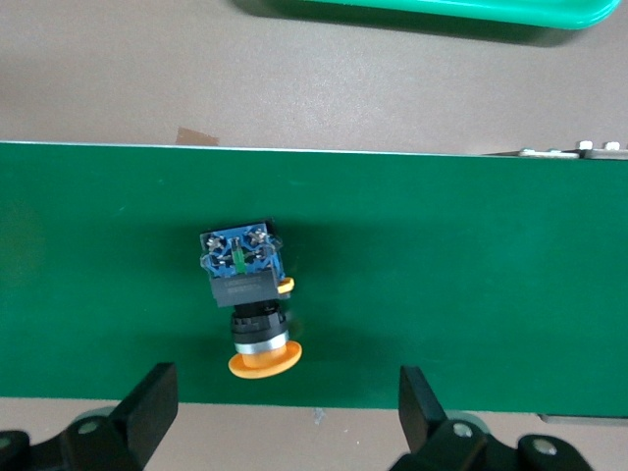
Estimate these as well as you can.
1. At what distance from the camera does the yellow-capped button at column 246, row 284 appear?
18.0 cm
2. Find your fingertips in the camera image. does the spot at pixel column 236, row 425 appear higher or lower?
lower
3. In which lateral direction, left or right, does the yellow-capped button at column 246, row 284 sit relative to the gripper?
left
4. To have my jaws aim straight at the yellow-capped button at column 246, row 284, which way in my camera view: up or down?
up
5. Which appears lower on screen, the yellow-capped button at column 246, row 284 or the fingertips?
the fingertips
